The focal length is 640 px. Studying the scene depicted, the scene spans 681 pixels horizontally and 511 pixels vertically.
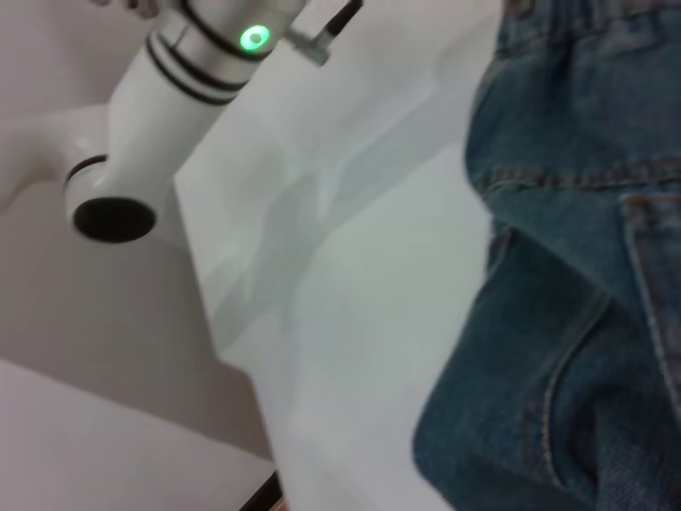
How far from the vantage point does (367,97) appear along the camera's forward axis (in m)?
0.492

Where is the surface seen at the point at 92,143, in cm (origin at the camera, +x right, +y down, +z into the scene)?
(-17.0, -7.6, 43.2)

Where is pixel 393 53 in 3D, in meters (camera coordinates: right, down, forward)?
(0.035, -0.157, 0.498)

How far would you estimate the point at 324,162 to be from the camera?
492 mm

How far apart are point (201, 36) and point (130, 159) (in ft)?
0.332

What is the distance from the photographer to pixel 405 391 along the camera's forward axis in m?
0.322

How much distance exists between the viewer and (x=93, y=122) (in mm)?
436

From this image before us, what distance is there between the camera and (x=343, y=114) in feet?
1.662

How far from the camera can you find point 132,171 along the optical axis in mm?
427

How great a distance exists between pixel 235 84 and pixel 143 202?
0.359 feet

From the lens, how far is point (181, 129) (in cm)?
41.2

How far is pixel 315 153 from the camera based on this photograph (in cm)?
50.8

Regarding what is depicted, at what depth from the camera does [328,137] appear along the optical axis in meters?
0.507

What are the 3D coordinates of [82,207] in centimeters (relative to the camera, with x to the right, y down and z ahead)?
(-17.8, -3.4, 43.5)
